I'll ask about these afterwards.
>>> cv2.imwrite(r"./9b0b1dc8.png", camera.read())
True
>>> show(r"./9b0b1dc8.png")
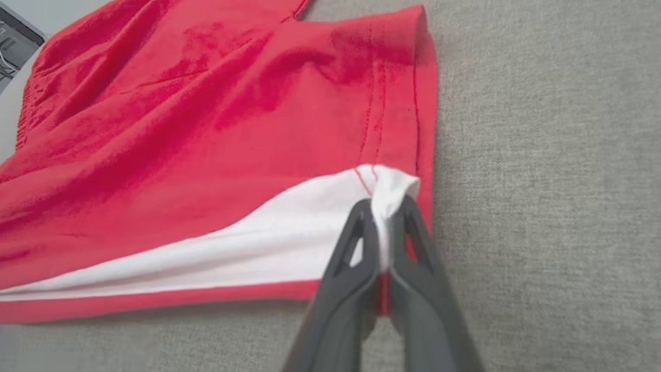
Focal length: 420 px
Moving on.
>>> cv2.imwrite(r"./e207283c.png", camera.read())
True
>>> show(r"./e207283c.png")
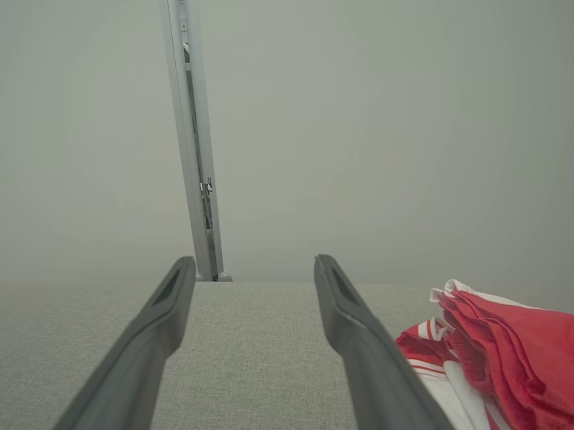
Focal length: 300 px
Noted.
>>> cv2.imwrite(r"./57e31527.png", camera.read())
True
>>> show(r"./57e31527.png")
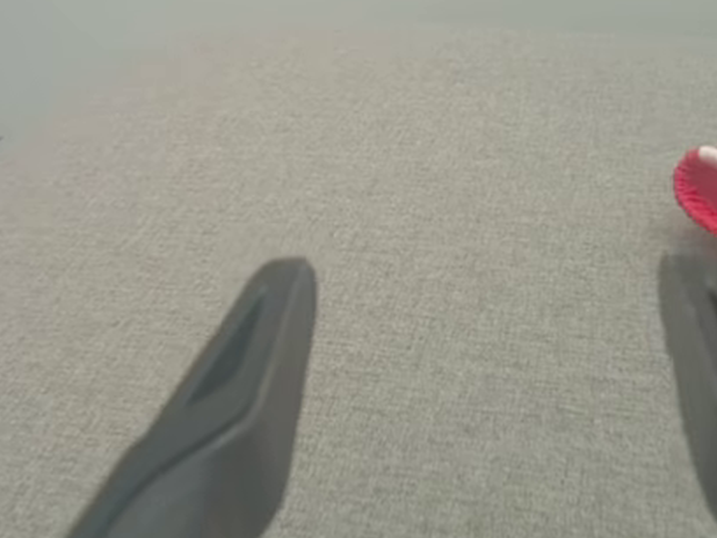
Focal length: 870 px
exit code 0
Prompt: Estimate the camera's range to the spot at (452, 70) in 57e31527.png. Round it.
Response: 41 centimetres.

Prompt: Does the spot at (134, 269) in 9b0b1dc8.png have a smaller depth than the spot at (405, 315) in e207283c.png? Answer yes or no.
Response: Yes.

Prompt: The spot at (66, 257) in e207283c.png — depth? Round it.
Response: 74 centimetres.

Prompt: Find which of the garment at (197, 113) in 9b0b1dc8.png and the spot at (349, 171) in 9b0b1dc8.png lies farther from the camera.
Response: The garment at (197, 113) in 9b0b1dc8.png.

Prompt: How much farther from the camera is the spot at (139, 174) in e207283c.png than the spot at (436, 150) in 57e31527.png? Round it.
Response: 31 centimetres.

